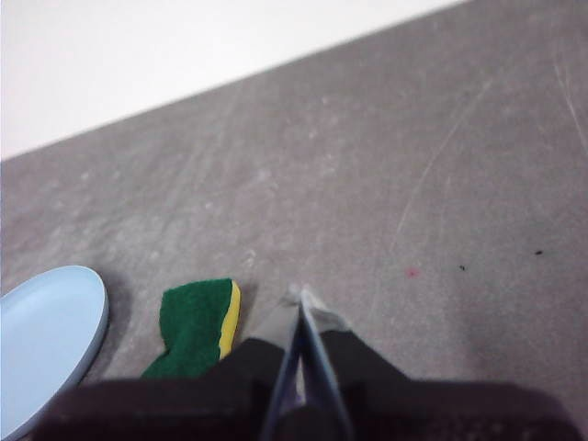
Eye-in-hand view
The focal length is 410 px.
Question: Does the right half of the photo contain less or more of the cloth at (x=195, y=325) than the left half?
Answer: Less.

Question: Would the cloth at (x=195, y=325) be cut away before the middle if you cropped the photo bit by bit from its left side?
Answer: Yes.

